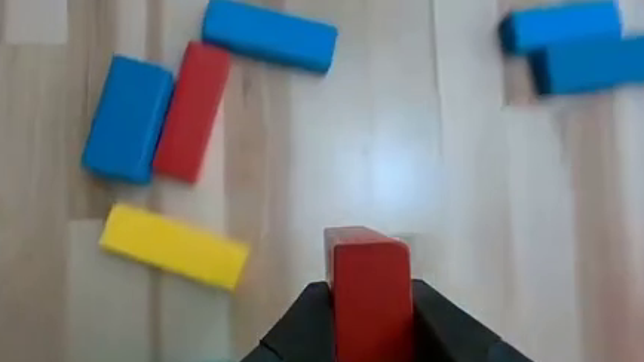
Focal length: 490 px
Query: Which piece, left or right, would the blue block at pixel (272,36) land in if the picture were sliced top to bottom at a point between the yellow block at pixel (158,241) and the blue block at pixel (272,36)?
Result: Right
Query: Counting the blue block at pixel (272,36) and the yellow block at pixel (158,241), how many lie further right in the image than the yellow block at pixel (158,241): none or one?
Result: One
